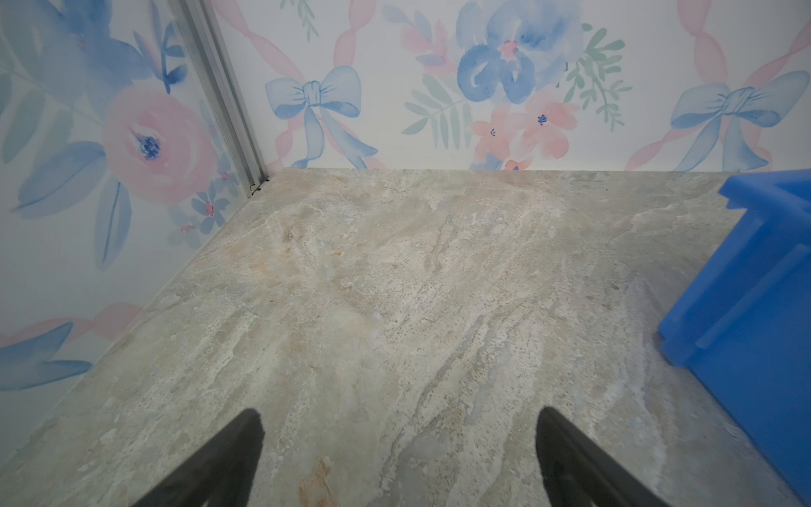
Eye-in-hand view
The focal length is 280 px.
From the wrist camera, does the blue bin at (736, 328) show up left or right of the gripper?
Looks like right.
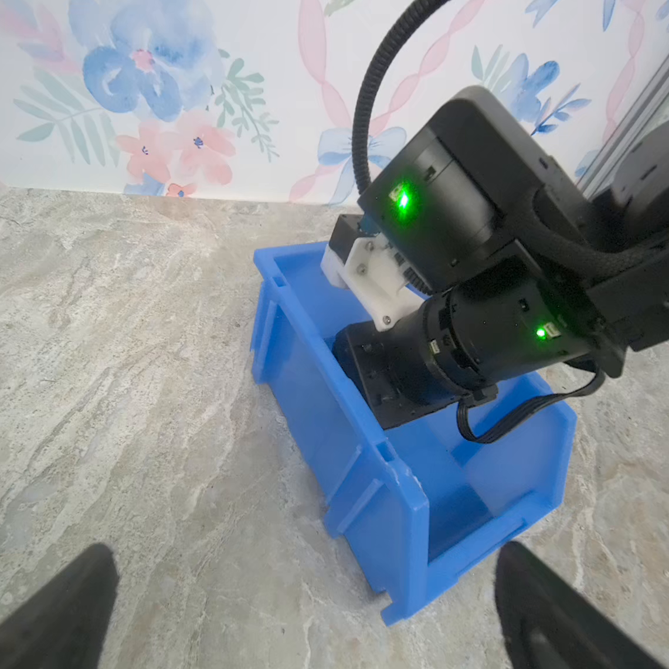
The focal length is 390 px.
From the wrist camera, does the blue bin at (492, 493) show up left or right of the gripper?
Looks like right.
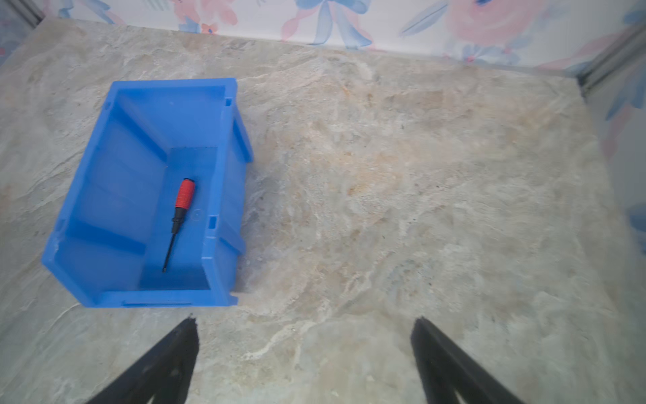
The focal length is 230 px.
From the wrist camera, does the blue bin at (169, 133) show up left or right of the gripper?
Looks like left.
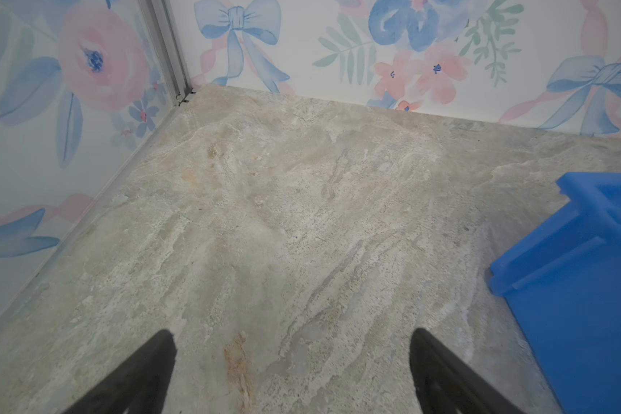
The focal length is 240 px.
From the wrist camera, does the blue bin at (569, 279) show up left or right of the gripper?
Looks like right.
